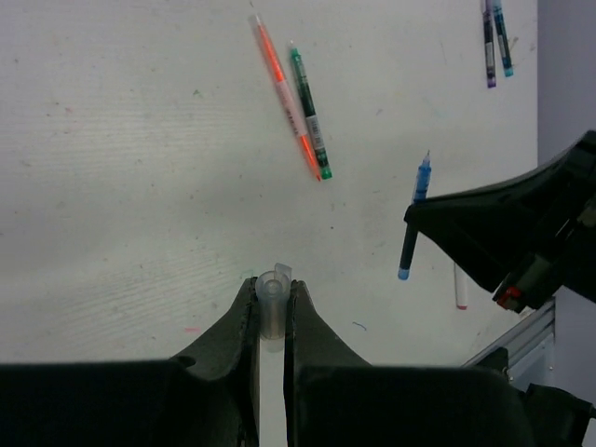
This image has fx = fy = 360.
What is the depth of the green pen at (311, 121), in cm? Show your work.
True span ≈ 12.2 cm
Endpoints: (291, 41), (326, 178)
Apparent span = sqrt((326 - 291)^2 + (178 - 41)^2) = 141 px
Depth = focal length * true span / apparent span = 360 * 12.2 / 141 = 31.1 cm
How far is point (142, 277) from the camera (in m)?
0.256
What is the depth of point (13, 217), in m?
0.211
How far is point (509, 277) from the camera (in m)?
0.216
